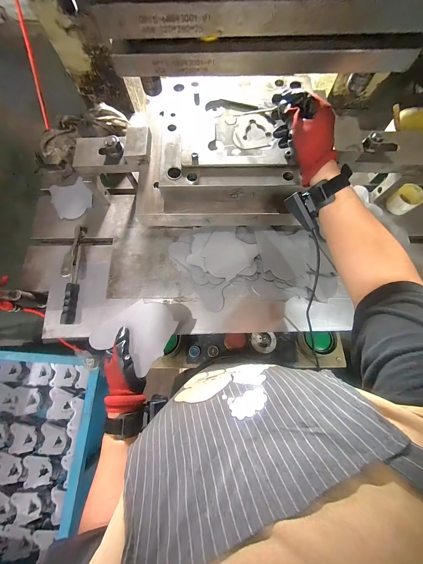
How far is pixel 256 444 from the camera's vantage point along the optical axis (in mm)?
217

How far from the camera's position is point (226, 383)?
11.52 inches

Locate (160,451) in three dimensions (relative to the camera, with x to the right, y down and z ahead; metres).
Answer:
(-0.055, 0.185, 0.240)

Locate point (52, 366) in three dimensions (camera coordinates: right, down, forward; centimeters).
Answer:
(-85.6, 45.1, 118.5)

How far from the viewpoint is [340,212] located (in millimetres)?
322

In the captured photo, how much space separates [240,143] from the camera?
44.9 cm

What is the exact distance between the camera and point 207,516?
0.18 meters

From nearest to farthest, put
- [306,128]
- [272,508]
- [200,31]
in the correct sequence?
[272,508] → [200,31] → [306,128]

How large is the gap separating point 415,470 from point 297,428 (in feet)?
0.28

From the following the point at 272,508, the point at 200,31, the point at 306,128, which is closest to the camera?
the point at 272,508

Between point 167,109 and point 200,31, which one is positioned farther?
point 167,109

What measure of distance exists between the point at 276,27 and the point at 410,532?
0.41 metres

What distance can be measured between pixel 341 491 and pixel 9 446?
5.442 ft

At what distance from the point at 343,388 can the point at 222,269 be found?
360mm

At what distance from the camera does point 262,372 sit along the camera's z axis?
0.951 feet

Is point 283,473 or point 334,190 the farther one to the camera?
point 334,190

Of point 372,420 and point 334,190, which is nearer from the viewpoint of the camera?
point 372,420

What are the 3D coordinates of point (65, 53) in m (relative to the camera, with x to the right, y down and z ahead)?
(-0.394, -0.618, 0.597)

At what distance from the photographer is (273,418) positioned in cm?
22.9

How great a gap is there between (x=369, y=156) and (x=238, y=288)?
0.42 metres

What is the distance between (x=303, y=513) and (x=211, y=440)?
9.5cm

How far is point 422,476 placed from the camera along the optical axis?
0.15 metres

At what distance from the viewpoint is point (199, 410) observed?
0.27 m
